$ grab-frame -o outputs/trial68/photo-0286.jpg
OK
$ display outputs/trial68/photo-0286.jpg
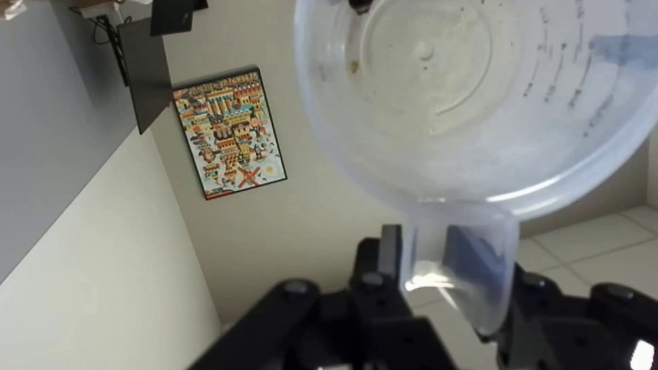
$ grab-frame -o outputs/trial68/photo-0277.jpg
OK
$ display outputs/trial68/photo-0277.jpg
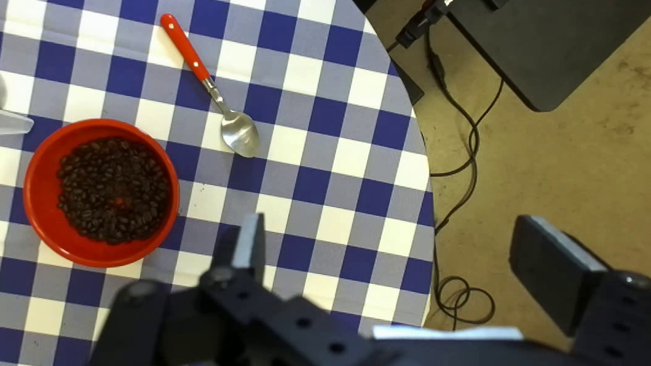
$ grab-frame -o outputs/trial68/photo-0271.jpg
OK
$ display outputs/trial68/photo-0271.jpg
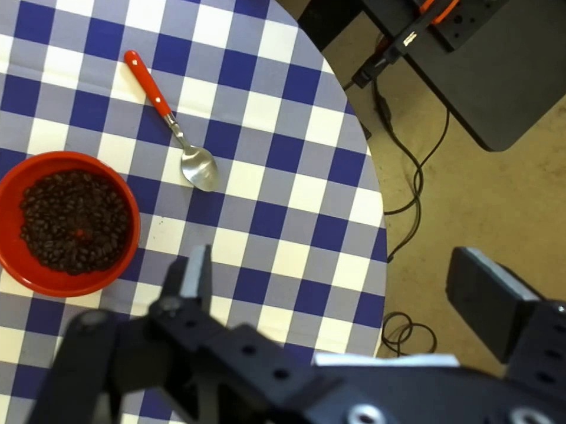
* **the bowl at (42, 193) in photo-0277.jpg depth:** 0.48 m.
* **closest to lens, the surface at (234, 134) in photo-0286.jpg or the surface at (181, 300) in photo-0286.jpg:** The surface at (181, 300) in photo-0286.jpg.
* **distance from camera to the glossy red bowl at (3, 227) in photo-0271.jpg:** 0.45 m.
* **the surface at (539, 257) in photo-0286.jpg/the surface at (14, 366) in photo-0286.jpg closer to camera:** The surface at (14, 366) in photo-0286.jpg.
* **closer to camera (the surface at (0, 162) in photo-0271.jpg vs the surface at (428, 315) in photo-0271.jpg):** The surface at (0, 162) in photo-0271.jpg.
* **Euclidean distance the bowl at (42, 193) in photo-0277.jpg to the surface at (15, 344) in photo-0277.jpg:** 0.20 m.
